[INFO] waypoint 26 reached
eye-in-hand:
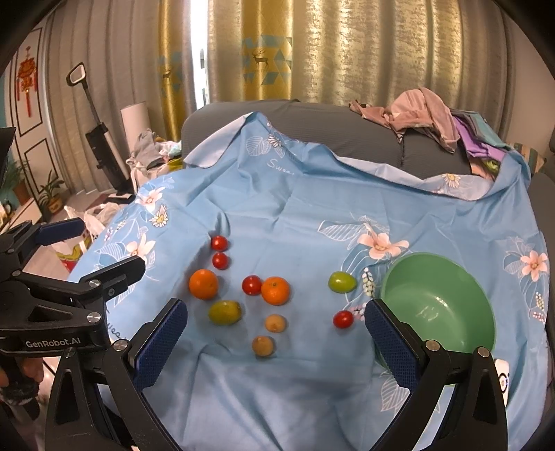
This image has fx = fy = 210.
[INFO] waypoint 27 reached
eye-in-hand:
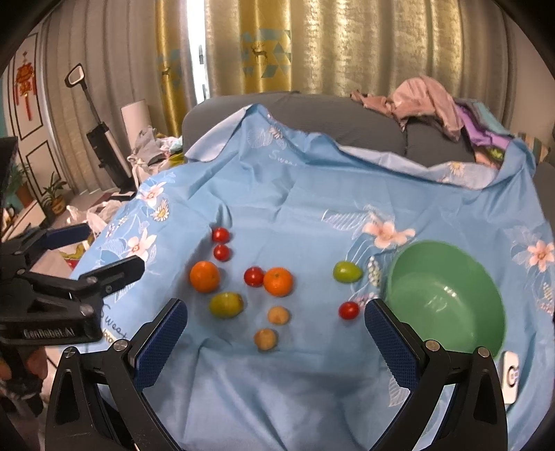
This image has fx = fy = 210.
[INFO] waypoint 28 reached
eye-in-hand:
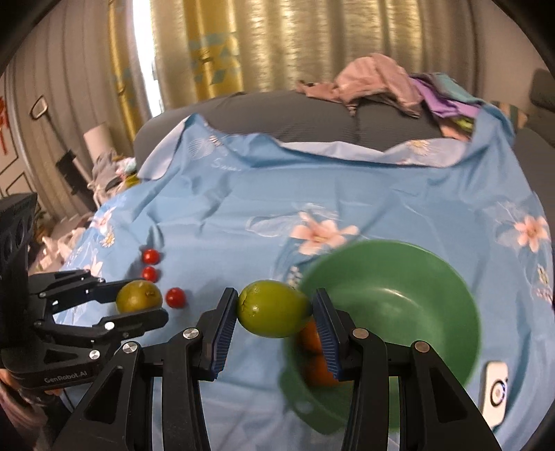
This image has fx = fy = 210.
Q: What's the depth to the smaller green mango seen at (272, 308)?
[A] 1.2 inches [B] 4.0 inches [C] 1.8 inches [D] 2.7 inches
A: [B] 4.0 inches
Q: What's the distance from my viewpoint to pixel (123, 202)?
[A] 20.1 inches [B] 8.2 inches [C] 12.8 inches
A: [A] 20.1 inches
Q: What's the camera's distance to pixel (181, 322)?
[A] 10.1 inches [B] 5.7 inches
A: [A] 10.1 inches
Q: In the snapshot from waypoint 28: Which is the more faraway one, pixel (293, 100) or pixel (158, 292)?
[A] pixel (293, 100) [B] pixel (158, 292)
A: [A] pixel (293, 100)
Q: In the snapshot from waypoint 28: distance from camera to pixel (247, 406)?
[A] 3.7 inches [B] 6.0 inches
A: [B] 6.0 inches
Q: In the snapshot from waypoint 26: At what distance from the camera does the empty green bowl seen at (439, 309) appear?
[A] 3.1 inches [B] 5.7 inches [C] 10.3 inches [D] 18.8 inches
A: [C] 10.3 inches
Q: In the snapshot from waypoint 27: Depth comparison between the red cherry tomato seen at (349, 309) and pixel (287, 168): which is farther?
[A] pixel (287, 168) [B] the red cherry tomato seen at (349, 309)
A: [A] pixel (287, 168)
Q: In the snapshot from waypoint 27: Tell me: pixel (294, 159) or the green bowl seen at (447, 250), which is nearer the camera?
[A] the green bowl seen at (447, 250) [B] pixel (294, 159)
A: [A] the green bowl seen at (447, 250)
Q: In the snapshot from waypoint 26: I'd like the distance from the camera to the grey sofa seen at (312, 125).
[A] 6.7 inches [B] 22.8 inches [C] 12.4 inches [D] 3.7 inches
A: [B] 22.8 inches
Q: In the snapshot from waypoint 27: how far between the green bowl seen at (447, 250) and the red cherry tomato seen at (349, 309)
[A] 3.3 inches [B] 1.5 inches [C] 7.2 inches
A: [C] 7.2 inches
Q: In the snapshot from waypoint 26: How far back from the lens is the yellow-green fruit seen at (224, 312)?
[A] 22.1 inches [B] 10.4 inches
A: [B] 10.4 inches
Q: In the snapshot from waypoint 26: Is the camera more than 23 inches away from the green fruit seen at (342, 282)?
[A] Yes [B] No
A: [B] No
